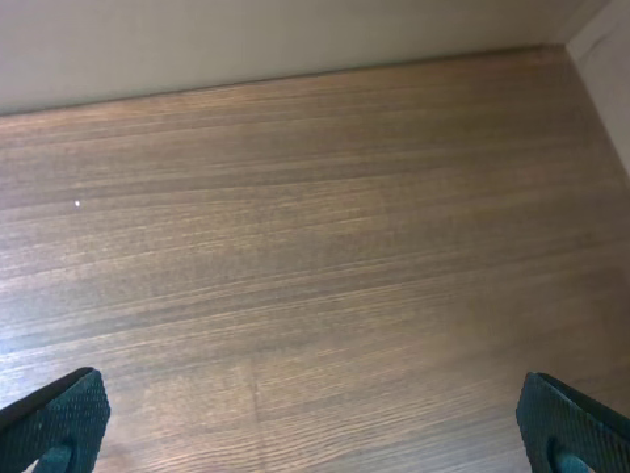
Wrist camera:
- Let me know the depth of pixel x=281, y=187. No need to be exact. Tell me briefly.
- I'd say 441 millimeters.
- How do pixel x=463, y=100 and pixel x=297, y=205 compare, which is closer to the camera? Tell me briefly.
- Pixel x=297, y=205, by the look of it.
- Pixel x=465, y=25 — depth? No need to be exact. Tell me briefly.
- 476 millimeters or so.
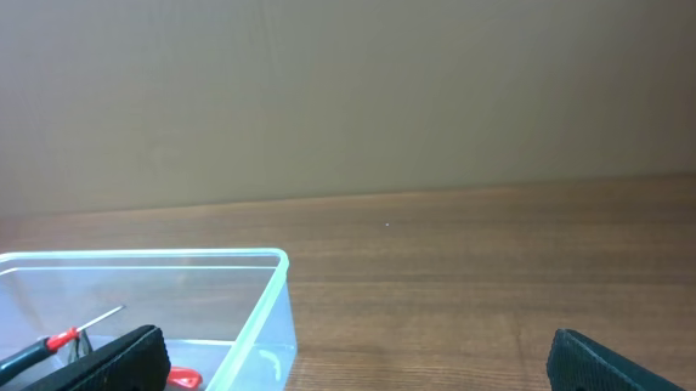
- Let me know the depth of pixel x=47, y=176. No need to be exact. Tell me briefly.
- I'd say 746 millimeters.
- How do pixel x=225, y=267 and pixel x=419, y=68 compare, which is closer to the camera? Tell me briefly.
- Pixel x=225, y=267, by the look of it.
- Pixel x=440, y=50 — depth? No need to be exact. Tell me briefly.
- 538 millimeters or so.
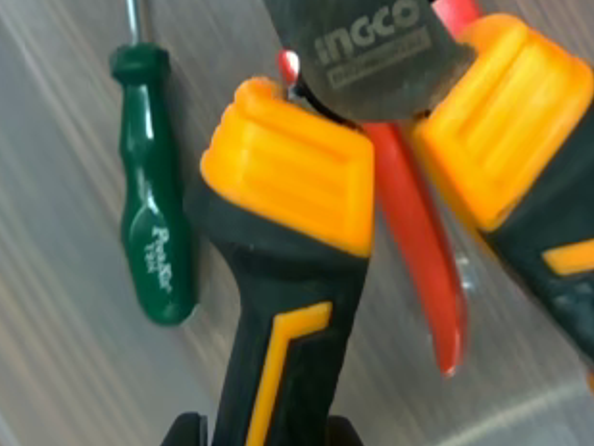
- Let me know the depth of pixel x=85, y=214. No need to be exact. Tell me briefly.
- I'd say 180 millimeters.
- How do pixel x=300, y=406 and pixel x=368, y=391 compare, which is closer to the camera? Tell me briefly.
- Pixel x=300, y=406, by the look of it.
- Pixel x=43, y=93 — depth? No need to be exact. Tell me briefly.
- 174 millimeters or so.
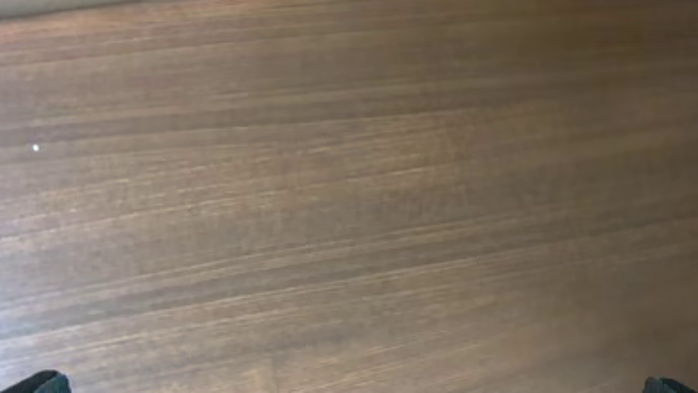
- Let me know the depth of pixel x=434, y=25. No need to be exact. Tell me briefly.
- I'd say 482 millimeters.
- Pixel x=677, y=215 — depth? No need to be exact. Tell me briefly.
- 462 millimeters or so.
